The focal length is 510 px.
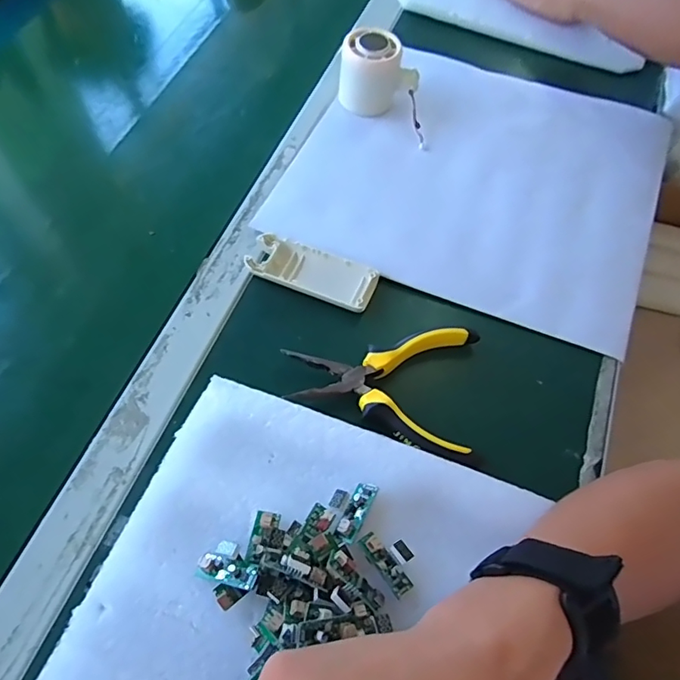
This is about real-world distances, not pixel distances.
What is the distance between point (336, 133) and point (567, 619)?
0.466m

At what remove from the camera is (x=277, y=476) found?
31.4cm

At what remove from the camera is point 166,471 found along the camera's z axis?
1.000 feet

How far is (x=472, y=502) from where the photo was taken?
1.025 ft

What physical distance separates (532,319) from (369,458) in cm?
19.3

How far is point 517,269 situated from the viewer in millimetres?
456

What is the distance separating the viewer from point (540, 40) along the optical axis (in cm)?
63.9

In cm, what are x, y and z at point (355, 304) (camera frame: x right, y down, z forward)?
(1.1, -2.4, 40.7)

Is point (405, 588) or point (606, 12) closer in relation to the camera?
point (405, 588)

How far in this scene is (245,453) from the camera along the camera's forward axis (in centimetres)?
31.9

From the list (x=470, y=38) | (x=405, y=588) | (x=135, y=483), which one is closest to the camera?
(x=405, y=588)

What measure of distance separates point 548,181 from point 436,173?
10.3 centimetres

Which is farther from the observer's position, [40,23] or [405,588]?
[40,23]

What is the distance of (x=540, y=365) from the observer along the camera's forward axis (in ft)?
1.326

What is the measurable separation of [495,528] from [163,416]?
0.774 ft

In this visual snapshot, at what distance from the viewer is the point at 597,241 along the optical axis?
0.467 m

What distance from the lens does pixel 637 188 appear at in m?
0.513

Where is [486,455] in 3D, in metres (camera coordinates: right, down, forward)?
(0.113, 0.092, 0.391)

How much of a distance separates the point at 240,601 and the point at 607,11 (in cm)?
64.3

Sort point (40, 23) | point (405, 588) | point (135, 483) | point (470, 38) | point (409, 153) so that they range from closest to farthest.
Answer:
point (405, 588) < point (135, 483) < point (409, 153) < point (470, 38) < point (40, 23)

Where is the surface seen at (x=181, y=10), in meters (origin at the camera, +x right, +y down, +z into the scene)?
(-0.413, -0.828, 1.410)

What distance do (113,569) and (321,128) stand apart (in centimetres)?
44.0

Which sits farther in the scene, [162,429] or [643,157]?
[643,157]
